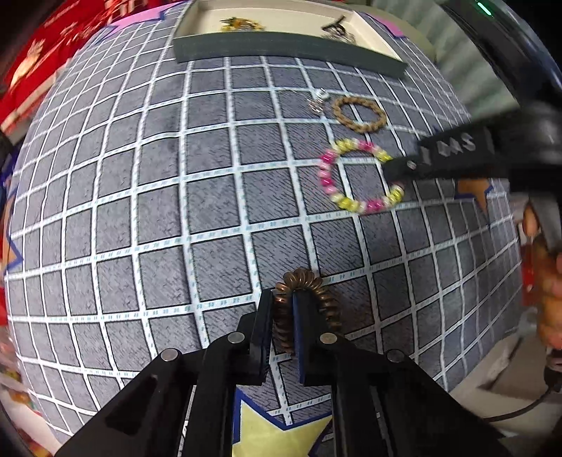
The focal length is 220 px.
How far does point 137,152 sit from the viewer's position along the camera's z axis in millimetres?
140

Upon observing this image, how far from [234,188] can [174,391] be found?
5.20 inches

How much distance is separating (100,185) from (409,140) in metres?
0.312

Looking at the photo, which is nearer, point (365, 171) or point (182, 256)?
point (182, 256)

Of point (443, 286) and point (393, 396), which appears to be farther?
point (443, 286)

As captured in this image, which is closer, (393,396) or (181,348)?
(393,396)

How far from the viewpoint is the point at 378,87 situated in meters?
0.210

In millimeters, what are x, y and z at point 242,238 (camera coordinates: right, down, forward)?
(-28, -1, 146)

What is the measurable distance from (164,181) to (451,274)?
28.0 cm

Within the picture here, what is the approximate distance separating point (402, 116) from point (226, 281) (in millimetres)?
267

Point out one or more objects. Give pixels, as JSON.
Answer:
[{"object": "brown coil band", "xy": [284, 319]}]

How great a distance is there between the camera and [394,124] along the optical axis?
0.198 m

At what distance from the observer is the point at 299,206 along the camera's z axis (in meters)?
0.158

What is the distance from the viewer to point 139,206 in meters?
0.135

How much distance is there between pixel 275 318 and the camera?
4.68 inches

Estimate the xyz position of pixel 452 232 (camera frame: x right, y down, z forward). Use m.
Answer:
(0.187, -0.009, 0.186)

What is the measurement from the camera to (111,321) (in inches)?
4.58

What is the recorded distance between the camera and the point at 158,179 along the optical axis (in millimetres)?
141
